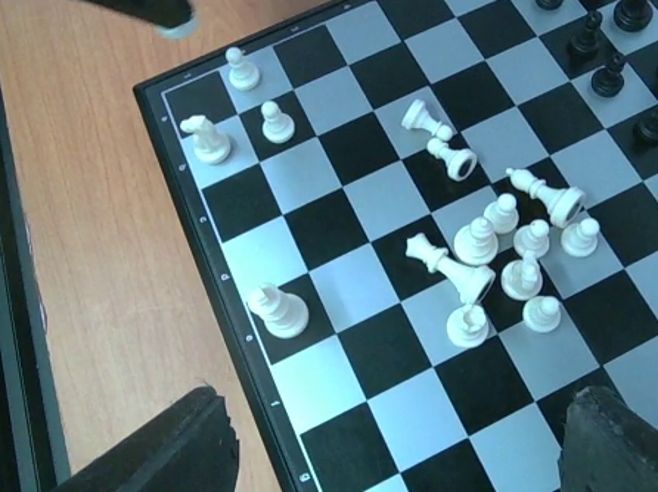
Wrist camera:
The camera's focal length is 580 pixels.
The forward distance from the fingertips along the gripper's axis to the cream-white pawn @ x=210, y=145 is 0.20 m.
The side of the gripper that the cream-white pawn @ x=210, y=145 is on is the left.
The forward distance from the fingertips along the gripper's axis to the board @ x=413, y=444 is 0.10 m.
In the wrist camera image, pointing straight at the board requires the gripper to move down.
